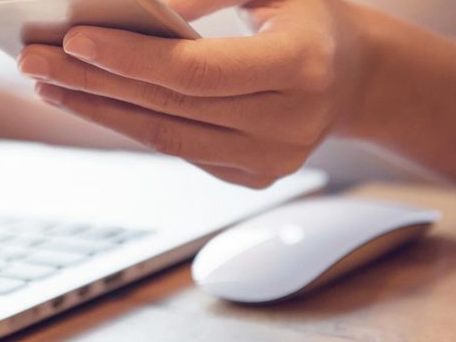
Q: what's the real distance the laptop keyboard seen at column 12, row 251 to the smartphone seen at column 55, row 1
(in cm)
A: 15.6 cm
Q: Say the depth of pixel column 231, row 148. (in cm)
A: Roughly 56.4 cm.
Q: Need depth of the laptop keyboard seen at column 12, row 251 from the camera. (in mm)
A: Its depth is about 594 mm.
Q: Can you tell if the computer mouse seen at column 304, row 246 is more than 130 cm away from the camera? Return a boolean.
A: false
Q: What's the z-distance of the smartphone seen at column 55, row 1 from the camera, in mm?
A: Estimated at 479 mm.
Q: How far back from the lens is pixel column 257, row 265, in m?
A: Maybe 0.562 m.
